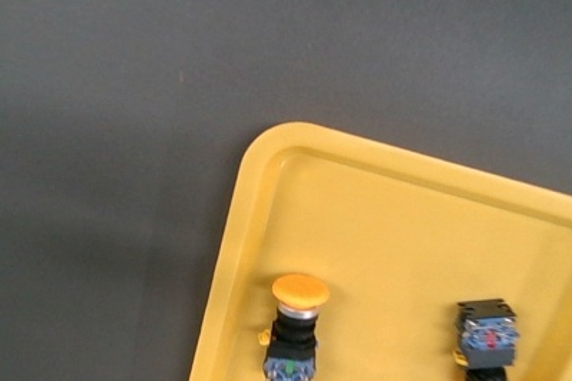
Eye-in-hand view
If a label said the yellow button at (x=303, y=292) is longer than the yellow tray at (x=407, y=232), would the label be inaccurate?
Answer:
yes
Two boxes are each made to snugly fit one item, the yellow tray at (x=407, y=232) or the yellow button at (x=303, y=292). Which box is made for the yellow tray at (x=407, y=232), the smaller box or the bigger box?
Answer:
the bigger box
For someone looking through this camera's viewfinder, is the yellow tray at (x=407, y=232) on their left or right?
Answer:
right
